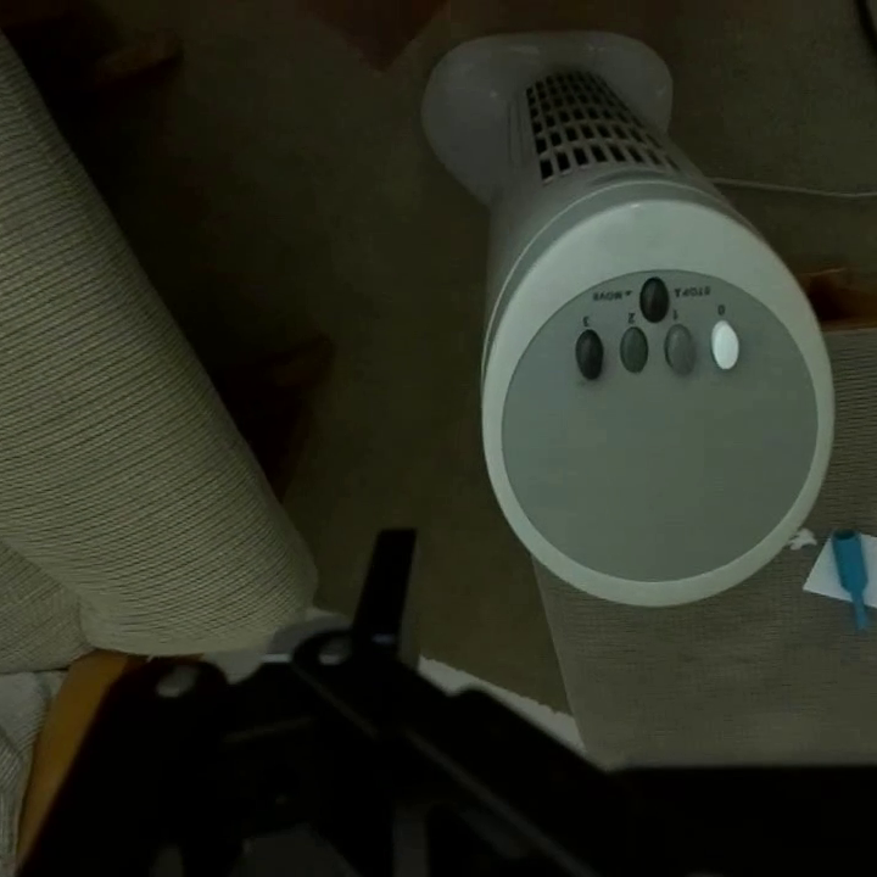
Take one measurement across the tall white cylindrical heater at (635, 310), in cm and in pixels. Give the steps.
Physical size ≈ 12.4 cm
Edges: (485, 338), (794, 281)
Size in the image = sqrt((794 - 485)^2 + (338 - 281)^2) = 314 px
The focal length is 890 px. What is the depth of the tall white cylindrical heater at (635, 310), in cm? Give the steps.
Distance from the camera = focal length * physical size / size in the image = 890 * 12.4 / 314 = 35.1 cm
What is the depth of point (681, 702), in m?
0.88
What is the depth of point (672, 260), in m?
0.35
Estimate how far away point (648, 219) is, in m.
0.35
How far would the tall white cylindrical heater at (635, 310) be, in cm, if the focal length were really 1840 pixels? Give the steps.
Distance from the camera = focal length * physical size / size in the image = 1840 * 12.4 / 314 = 72.7 cm
